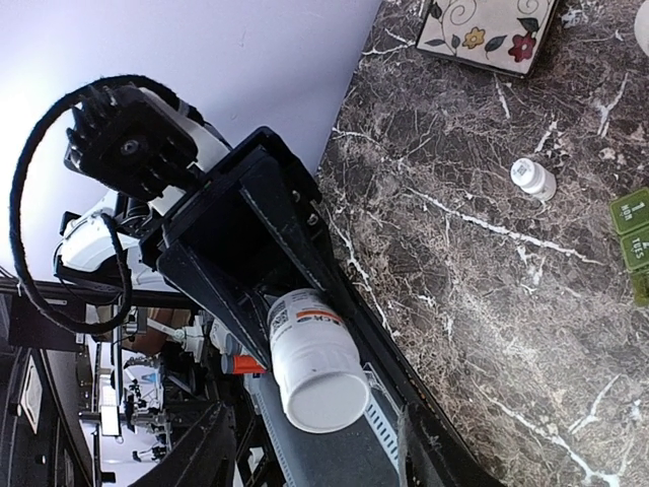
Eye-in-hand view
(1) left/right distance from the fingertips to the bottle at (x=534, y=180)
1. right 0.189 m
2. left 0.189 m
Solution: 1
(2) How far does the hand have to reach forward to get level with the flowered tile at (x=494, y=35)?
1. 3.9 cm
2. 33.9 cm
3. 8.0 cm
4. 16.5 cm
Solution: 2
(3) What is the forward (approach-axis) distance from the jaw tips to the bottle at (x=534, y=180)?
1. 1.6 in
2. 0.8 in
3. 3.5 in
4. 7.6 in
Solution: 4
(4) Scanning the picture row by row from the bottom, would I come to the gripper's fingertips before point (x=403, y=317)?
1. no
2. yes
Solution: 2
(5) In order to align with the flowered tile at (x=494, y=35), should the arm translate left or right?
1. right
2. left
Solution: 1
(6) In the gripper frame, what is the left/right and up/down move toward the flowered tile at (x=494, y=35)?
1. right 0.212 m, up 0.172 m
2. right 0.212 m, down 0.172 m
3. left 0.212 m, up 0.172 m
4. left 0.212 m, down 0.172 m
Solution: 1
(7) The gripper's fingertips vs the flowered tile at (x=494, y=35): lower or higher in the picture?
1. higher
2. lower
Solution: 2
